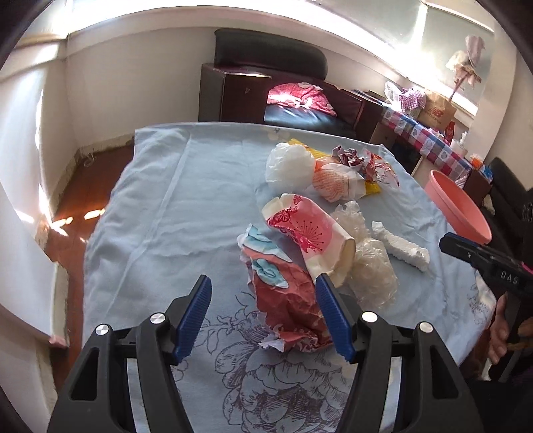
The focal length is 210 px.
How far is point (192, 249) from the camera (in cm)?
17.2
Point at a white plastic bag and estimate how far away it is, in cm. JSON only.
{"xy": [289, 172], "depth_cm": 21.8}
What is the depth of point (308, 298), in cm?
11.8
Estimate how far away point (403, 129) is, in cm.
125.4
